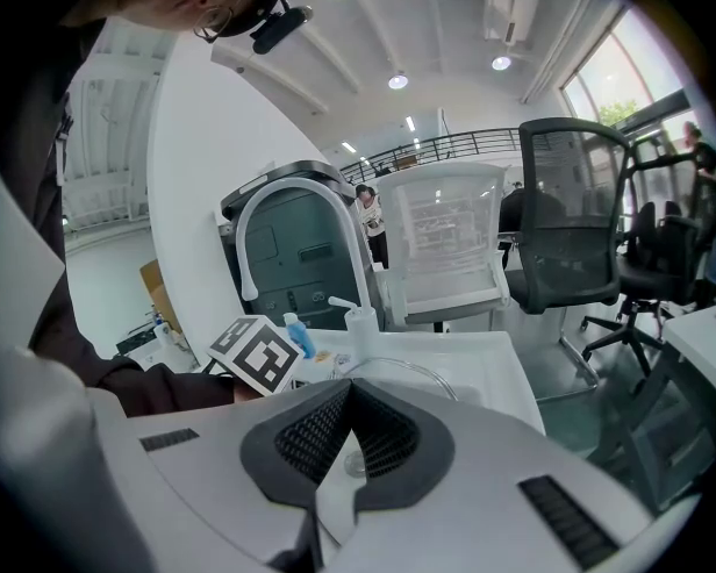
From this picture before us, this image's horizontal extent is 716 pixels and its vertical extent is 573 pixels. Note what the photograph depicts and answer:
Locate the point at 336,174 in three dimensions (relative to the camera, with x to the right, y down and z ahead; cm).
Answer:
(-8.2, -43.6, 61.7)

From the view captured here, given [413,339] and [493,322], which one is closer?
[413,339]

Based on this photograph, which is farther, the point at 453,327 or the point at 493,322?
the point at 453,327

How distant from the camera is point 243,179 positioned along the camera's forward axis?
4.939ft

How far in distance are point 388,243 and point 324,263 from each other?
0.24 m

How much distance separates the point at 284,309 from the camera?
690 mm

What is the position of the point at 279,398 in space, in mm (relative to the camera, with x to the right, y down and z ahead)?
(-41, 59, 78)

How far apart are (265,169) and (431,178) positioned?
206.9 centimetres

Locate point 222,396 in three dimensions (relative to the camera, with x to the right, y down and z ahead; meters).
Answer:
(-0.128, 0.104, 0.123)

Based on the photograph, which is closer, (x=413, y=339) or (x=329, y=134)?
(x=413, y=339)

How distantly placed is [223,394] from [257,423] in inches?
4.78

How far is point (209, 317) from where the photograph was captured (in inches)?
21.72

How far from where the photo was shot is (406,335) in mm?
352

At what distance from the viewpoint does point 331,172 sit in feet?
1.93

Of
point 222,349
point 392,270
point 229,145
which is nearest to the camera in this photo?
point 222,349

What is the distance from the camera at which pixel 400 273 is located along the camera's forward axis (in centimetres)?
64.4

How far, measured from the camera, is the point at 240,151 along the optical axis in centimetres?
143.2

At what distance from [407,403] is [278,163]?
8.040ft

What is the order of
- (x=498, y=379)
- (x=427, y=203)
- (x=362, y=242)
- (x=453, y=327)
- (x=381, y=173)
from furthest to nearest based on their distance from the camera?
1. (x=381, y=173)
2. (x=453, y=327)
3. (x=362, y=242)
4. (x=427, y=203)
5. (x=498, y=379)

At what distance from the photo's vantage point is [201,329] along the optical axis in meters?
0.52

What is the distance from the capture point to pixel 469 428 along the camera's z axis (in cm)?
5.0

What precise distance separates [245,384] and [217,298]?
64.4 centimetres

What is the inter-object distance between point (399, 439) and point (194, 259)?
797mm
